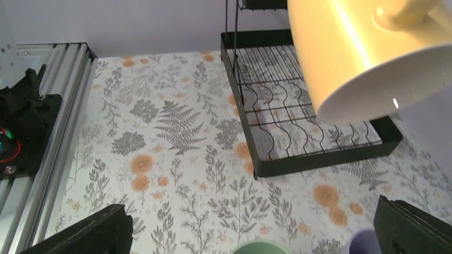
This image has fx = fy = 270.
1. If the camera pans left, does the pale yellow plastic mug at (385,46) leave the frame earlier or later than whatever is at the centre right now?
Earlier
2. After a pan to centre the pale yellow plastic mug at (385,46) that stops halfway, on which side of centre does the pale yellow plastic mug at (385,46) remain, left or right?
Right
